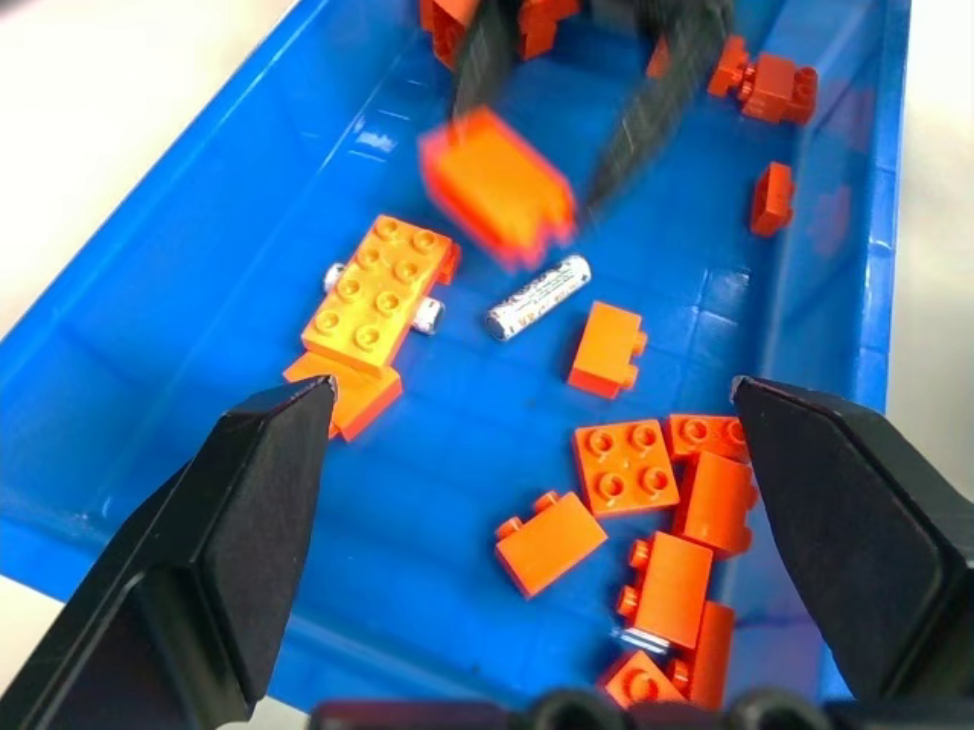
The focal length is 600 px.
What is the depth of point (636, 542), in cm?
18.2
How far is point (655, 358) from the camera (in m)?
0.220
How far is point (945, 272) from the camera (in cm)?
24.9
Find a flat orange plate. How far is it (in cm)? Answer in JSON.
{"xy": [379, 292], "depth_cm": 20.4}
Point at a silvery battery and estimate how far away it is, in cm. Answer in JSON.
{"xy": [536, 295], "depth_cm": 21.6}
